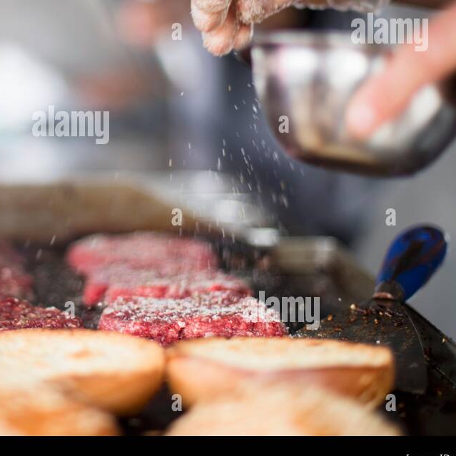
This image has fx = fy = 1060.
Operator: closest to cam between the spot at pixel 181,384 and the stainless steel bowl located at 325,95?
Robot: the spot at pixel 181,384
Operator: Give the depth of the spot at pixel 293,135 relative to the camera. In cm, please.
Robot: 66.4 centimeters
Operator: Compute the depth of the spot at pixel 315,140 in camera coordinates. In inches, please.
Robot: 25.9 inches
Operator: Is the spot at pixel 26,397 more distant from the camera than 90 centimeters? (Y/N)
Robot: N
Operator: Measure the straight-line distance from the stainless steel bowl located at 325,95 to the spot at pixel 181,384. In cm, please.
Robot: 21.3 centimeters
